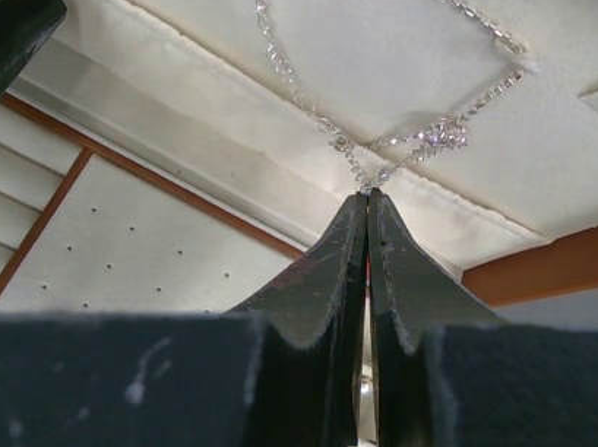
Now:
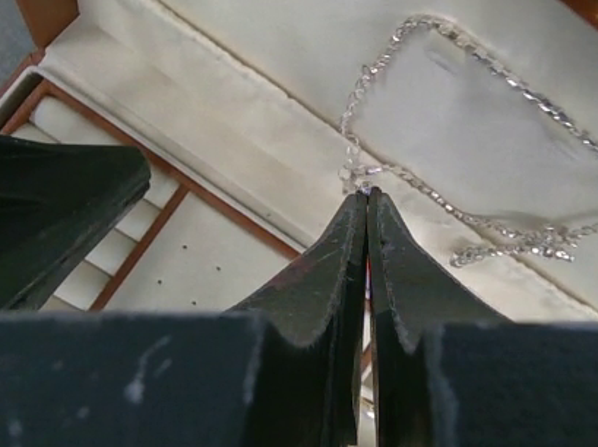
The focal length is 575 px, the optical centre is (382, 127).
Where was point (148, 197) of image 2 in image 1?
[49, 165]
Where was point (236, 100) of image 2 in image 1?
[132, 49]
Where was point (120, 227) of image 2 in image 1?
[21, 198]
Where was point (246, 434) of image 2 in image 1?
on the gripper
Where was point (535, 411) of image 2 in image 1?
on the gripper
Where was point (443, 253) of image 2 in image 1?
[355, 184]
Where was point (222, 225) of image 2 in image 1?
[131, 184]
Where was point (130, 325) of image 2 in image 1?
on the gripper
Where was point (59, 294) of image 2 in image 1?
out of view
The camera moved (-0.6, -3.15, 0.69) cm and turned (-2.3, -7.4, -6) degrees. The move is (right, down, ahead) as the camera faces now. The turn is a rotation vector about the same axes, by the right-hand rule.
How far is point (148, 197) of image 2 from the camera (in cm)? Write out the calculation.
Match in image 1: (49, 165)
Lens distortion: small
Without the rotation = (49, 165) rotated by (2.3, 7.4, 6) degrees = (141, 111)
Disparity in y = 111 − 197 = -86 px
Pixels from centre = 111 − 127 = -16 px
Depth = (focal length × move down − pixels from centre × move ahead) / disparity = (575 × (-3.15) − (-16) × 0.69) / (-86) = (-1811.25 − (-11.04)) / (-86) = -1800.21 / (-86) = 20.9 cm
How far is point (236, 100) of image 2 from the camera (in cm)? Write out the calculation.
Match in image 1: (132, 49)
Lens distortion: small
Without the rotation = (132, 49) rotated by (2.3, 7.4, 6) degrees = (225, 8)
Disparity in y = 8 − 100 = -92 px
Pixels from centre = 8 − 127 = -119 px
Depth = (focal length × move down − pixels from centre × move ahead) / disparity = (575 × (-3.15) − (-119) × 0.69) / (-92) = (-1811.25 − (-82.11)) / (-92) = -1729.14 / (-92) = 18.8 cm
